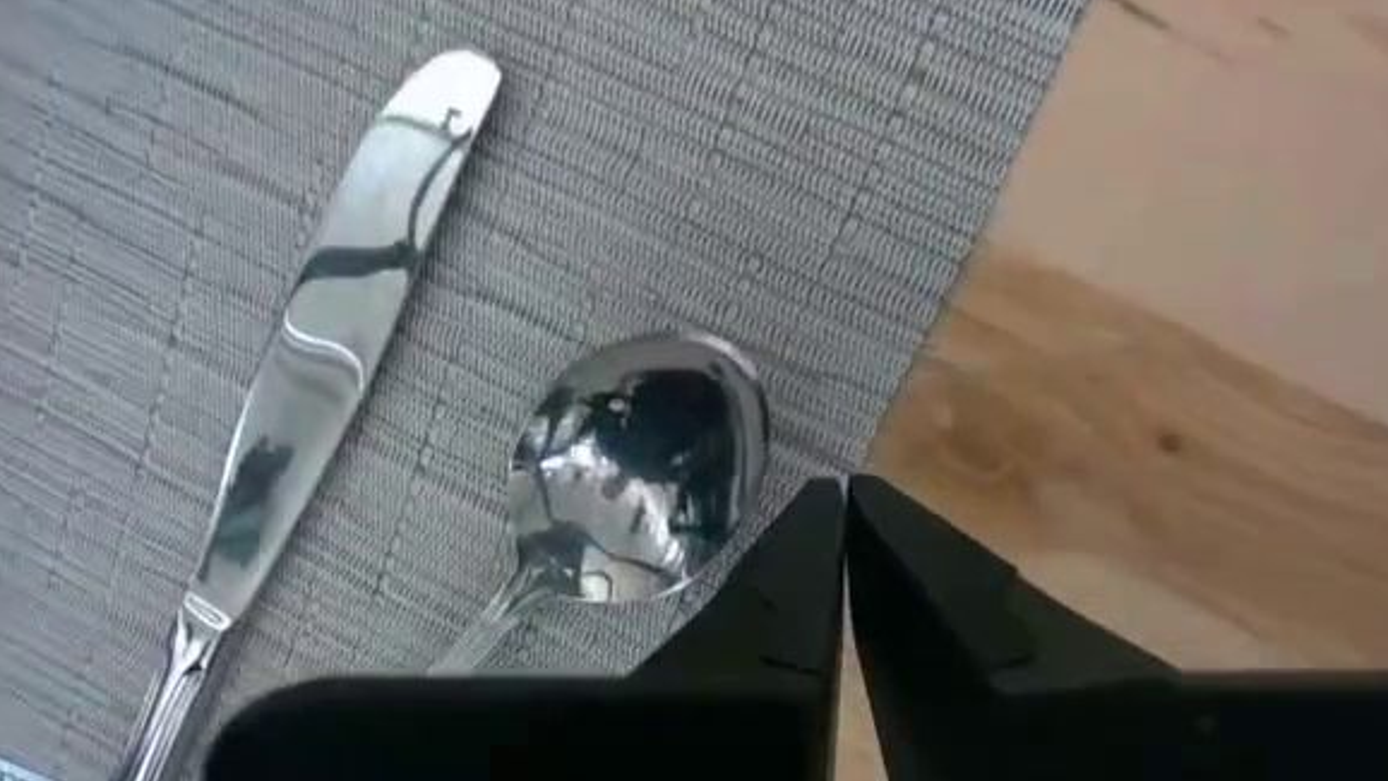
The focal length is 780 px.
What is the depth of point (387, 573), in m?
0.147
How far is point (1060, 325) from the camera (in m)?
0.121
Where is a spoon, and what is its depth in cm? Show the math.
Location: (632, 457)
Edges: (509, 477), (717, 552)
Apparent size = sqrt((717 - 509)^2 + (552 - 477)^2) = 221 px
True size ≈ 3.8 cm
Depth = focal length * true size / apparent size = 780 * 3.8 / 221 = 13.4 cm
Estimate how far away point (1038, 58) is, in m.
0.116
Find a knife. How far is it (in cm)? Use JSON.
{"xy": [327, 349], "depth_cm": 14.1}
